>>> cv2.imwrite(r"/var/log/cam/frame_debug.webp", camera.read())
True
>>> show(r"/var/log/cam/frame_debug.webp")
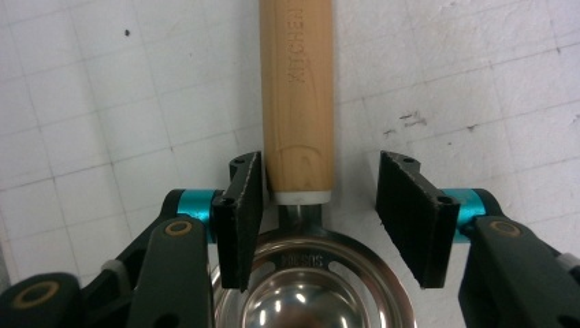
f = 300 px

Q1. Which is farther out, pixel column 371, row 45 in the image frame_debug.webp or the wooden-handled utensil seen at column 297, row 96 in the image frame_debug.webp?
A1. Looks like pixel column 371, row 45 in the image frame_debug.webp.

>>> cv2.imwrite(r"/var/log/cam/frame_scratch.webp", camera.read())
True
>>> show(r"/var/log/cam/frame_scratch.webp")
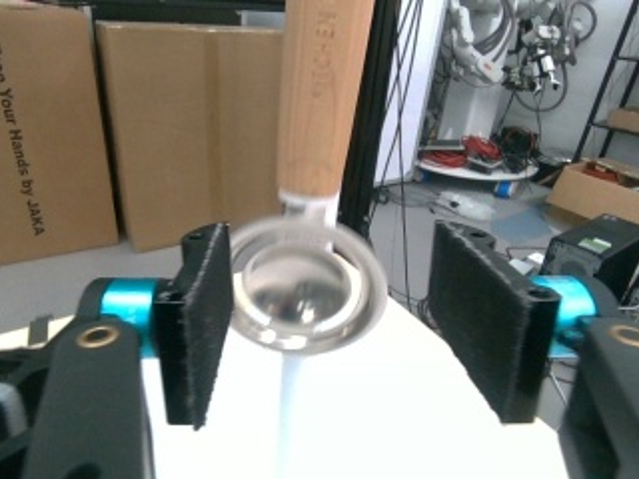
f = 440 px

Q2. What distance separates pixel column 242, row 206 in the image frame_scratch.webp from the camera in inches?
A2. Roughly 81.9 in from the viewpoint.

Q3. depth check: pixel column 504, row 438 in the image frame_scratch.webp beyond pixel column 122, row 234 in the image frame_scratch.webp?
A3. No

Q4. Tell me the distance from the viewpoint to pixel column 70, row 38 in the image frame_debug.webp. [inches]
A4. Looks like 4.3 in.

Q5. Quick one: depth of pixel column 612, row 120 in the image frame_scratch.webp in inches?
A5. Around 103.7 in.

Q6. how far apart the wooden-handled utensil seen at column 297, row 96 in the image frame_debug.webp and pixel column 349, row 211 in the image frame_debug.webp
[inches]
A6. My estimate is 1.9 in.

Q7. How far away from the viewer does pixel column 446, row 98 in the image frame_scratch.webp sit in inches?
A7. Its depth is about 117.3 in.

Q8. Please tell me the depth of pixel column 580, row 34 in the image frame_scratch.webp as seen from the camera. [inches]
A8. Maybe 110.8 in.

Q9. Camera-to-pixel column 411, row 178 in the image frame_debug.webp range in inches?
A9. About 2.9 in from the camera.

